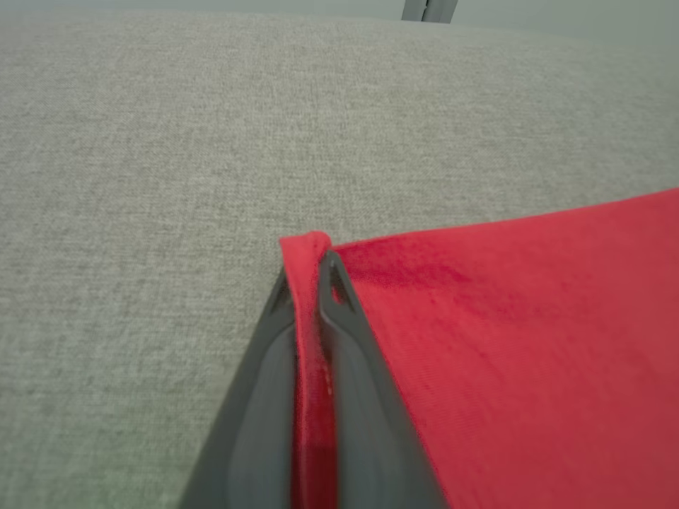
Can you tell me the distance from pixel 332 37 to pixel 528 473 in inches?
8.22

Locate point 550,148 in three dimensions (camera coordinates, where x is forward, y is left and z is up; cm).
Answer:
(14.6, -8.6, 4.3)

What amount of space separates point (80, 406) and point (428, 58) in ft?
0.683

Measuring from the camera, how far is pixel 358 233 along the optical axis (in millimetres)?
110

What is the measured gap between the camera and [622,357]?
0.314ft

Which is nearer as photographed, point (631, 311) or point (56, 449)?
point (56, 449)

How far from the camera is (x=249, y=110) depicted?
0.453 feet

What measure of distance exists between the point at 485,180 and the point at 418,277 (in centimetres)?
5.3

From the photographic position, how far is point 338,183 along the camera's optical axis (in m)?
0.121

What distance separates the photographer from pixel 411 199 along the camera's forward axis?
12.1 cm

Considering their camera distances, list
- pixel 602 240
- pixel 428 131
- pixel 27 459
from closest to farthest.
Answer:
pixel 27 459, pixel 602 240, pixel 428 131

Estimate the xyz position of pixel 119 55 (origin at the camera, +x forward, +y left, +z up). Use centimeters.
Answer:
(15.6, 11.0, 10.0)

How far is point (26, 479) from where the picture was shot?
0.213ft

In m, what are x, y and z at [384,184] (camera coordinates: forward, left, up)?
(0.123, -0.016, 0.025)

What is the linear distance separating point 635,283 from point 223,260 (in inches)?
4.86

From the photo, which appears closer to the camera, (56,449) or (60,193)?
(56,449)

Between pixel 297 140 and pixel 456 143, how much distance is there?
6.3 cm

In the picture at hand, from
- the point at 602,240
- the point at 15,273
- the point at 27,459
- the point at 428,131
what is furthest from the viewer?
the point at 428,131

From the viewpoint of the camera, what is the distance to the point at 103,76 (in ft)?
0.470

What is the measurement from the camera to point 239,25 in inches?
7.56

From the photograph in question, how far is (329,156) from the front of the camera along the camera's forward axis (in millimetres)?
128

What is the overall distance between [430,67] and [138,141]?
144mm

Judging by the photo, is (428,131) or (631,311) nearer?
(631,311)
